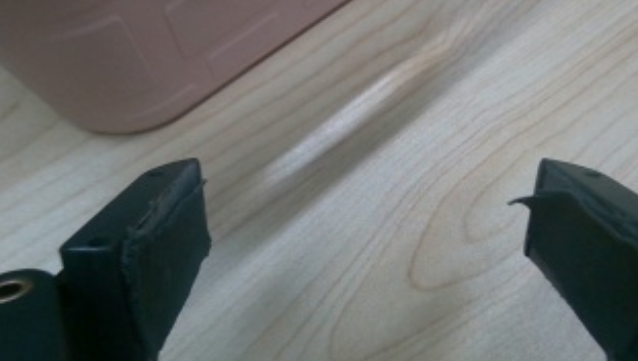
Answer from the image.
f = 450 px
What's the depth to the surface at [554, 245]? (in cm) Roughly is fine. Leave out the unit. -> 9
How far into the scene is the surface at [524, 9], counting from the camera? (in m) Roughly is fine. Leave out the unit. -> 0.16
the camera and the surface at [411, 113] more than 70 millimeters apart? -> Yes.
